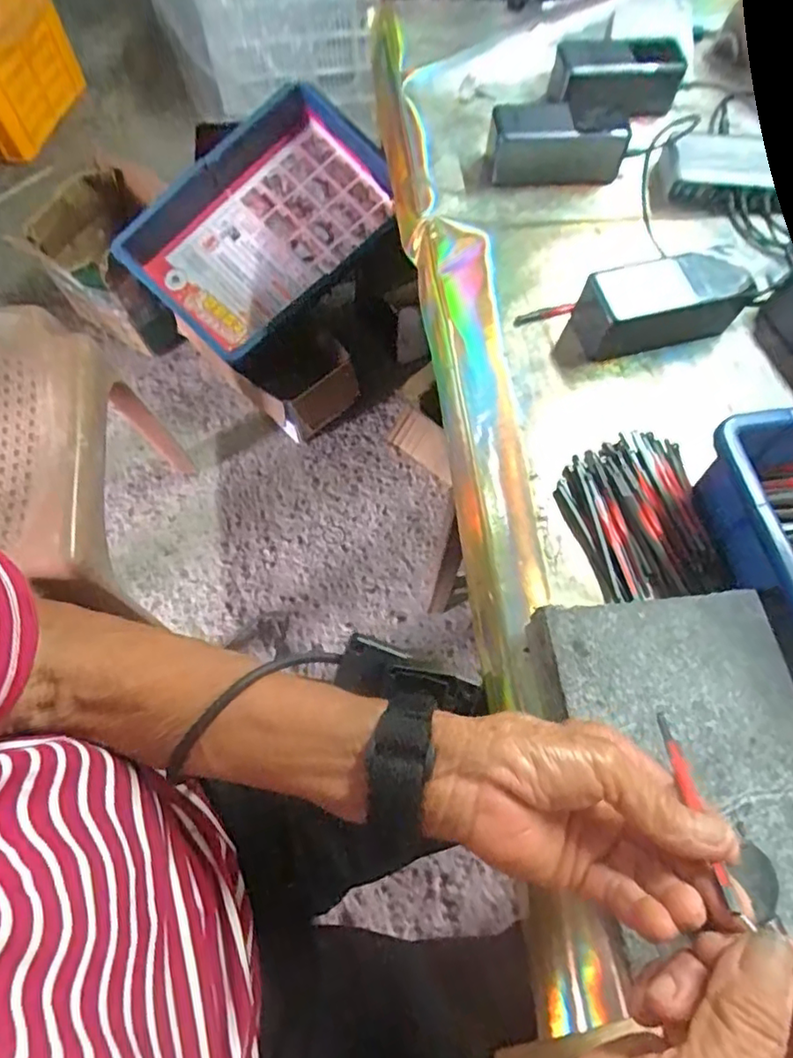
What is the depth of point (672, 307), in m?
0.441
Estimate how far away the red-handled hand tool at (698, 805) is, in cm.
24.9
